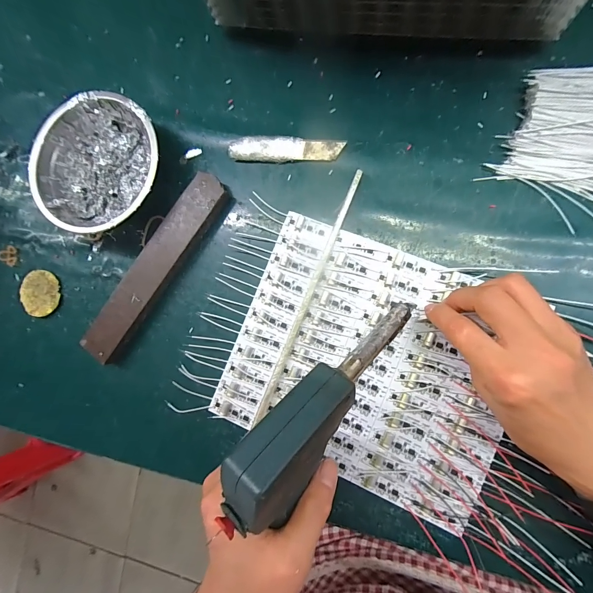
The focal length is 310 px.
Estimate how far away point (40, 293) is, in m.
0.319
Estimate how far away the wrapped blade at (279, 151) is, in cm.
28.6
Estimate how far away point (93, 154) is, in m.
0.275
